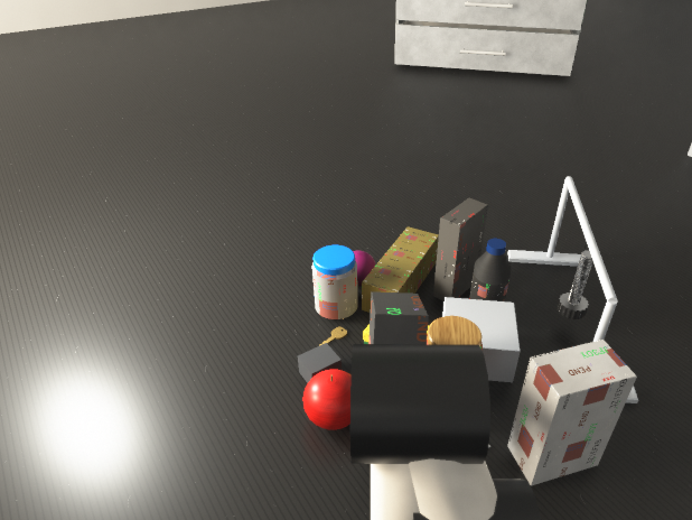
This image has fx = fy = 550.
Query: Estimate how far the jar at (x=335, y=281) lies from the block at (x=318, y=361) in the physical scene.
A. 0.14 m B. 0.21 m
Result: A
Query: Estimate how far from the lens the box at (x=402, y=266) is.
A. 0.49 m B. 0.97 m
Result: B
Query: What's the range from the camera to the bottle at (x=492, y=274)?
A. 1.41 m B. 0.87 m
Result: B
